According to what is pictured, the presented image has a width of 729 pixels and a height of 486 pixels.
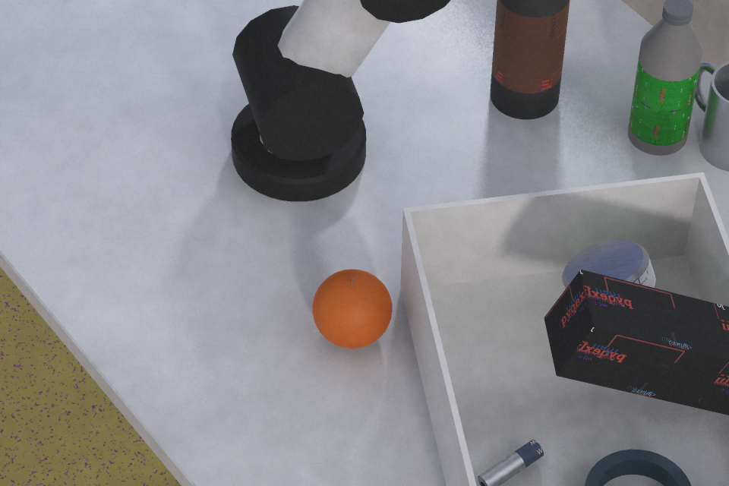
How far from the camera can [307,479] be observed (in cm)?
188.3

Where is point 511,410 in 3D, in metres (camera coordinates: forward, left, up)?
(1.934, -0.141, -0.161)

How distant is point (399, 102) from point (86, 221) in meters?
0.371

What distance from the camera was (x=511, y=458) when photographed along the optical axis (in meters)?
1.872

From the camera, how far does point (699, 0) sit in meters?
2.354

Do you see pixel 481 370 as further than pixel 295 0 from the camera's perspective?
No

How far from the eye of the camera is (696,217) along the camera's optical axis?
2.003m

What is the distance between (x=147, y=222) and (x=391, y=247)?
25.5 cm

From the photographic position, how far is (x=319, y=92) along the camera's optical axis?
6.598 ft

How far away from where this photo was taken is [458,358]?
1974 millimetres

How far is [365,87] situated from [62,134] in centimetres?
33.5

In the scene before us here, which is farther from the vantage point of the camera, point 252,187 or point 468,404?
point 252,187

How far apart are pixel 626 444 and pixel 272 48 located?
21.01 inches

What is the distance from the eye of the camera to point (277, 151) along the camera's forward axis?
2.058m

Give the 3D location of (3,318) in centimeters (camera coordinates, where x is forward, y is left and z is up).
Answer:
(292.1, 52.3, -10.9)

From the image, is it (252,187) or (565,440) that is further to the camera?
(252,187)

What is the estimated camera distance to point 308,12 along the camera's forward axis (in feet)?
6.571
